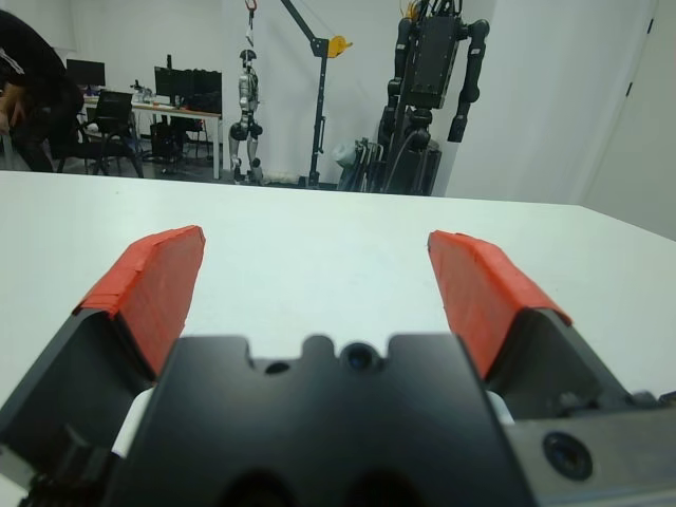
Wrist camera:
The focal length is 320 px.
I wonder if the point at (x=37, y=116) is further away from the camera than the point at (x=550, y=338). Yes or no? Yes
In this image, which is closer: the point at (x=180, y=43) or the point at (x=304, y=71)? point at (x=304, y=71)
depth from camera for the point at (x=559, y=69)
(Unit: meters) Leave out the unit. 1.86
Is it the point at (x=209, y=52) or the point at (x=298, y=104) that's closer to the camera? point at (x=298, y=104)
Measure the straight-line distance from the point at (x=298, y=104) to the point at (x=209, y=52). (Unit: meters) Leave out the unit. 1.83
